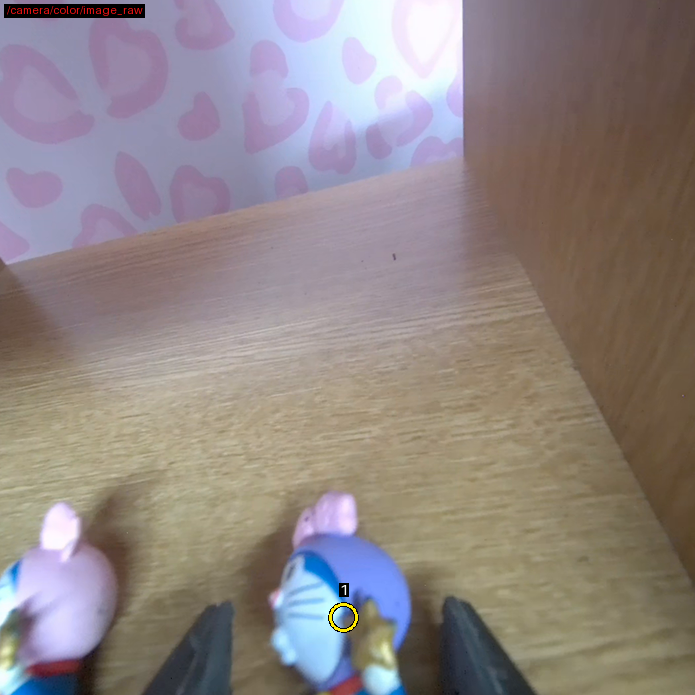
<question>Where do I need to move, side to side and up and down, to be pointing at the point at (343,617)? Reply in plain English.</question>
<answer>Aligning the claw with the point at (343,617) in the gripper's frame takes 0.1 cm to the right and 1.3 cm up.</answer>
